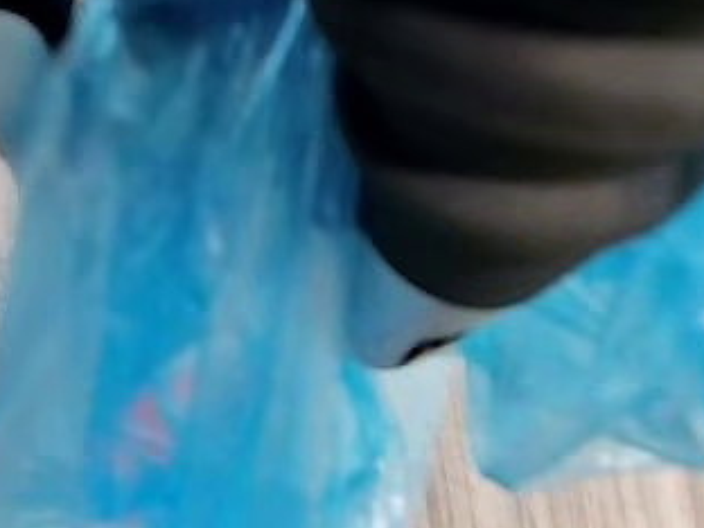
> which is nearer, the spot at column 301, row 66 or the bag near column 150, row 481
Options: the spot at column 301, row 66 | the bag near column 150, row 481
the spot at column 301, row 66
